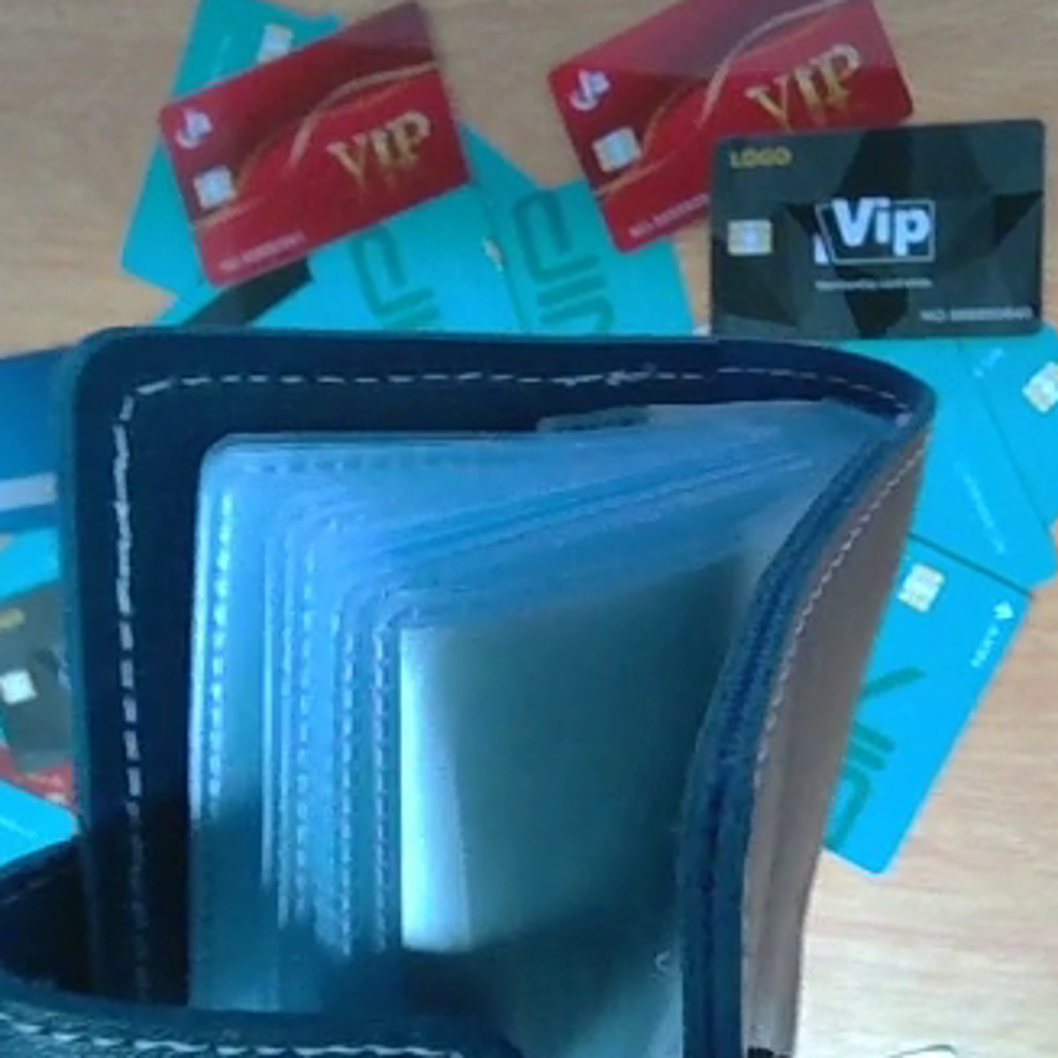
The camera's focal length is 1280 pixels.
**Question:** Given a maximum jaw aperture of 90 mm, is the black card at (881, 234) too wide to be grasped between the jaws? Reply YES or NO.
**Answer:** NO

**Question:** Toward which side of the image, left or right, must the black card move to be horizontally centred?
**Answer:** Left

